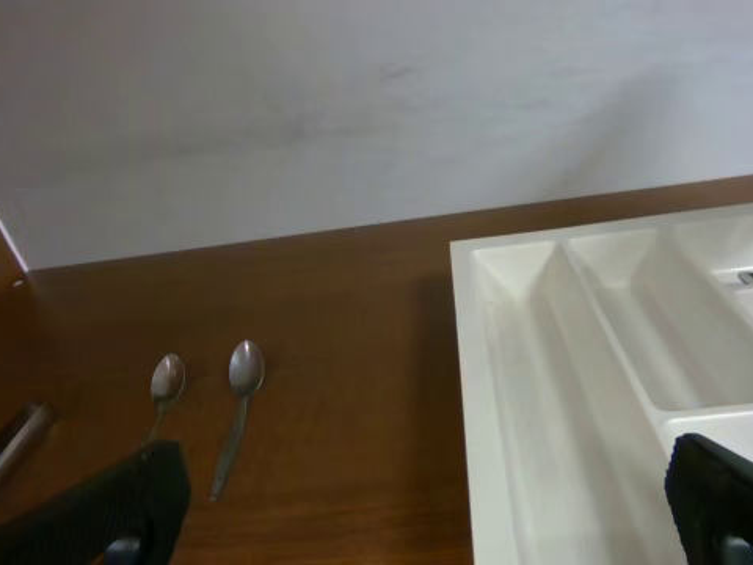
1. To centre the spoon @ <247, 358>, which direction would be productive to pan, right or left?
left
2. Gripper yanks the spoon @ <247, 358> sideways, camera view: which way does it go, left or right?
right
